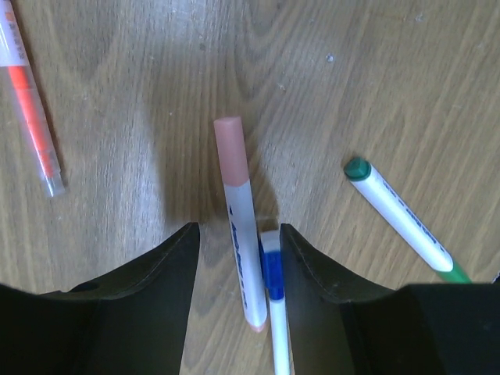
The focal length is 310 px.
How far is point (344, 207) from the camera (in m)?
0.17
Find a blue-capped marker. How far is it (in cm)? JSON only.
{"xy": [269, 238], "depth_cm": 16.0}
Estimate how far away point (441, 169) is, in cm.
16.4
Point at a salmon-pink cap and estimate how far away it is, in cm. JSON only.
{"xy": [231, 152], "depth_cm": 13.9}
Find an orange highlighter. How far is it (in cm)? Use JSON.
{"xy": [26, 101], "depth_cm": 12.2}
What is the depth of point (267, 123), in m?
0.14
